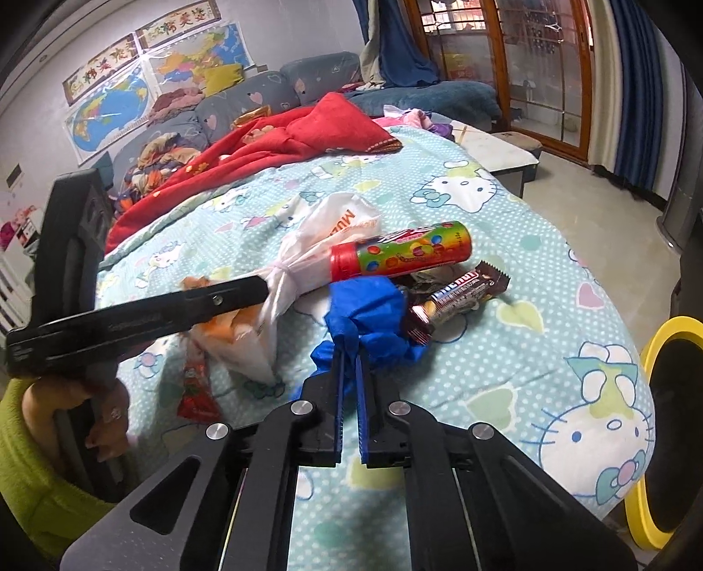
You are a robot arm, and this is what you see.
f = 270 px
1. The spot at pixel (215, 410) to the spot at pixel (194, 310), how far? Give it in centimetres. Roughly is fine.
It comes to 8cm.
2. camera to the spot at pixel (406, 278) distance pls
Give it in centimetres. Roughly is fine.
Maybe 18cm.
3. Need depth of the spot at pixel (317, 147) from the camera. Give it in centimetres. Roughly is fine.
44cm or so.
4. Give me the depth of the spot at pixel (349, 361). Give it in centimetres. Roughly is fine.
That's 11cm.
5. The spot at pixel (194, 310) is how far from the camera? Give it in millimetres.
About 119mm from the camera.
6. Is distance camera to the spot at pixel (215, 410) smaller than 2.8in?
no
